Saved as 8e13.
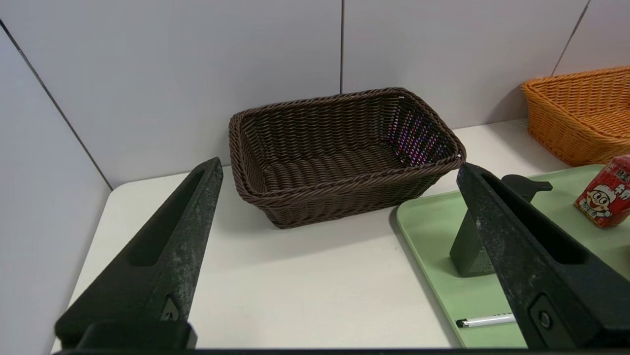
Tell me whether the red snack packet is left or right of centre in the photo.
right
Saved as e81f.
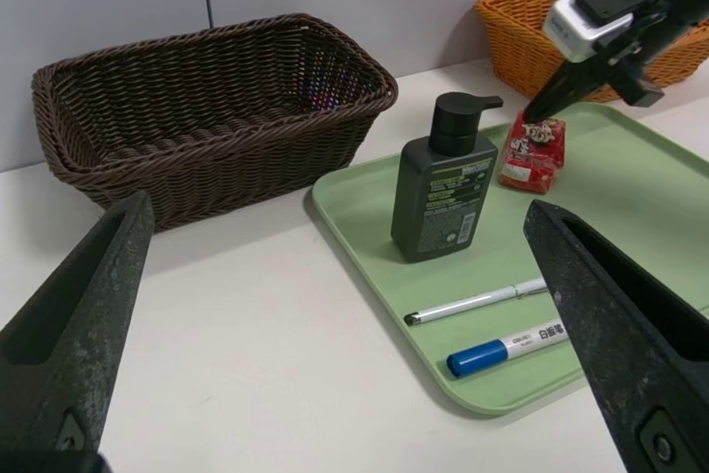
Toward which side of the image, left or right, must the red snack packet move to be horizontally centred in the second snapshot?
left
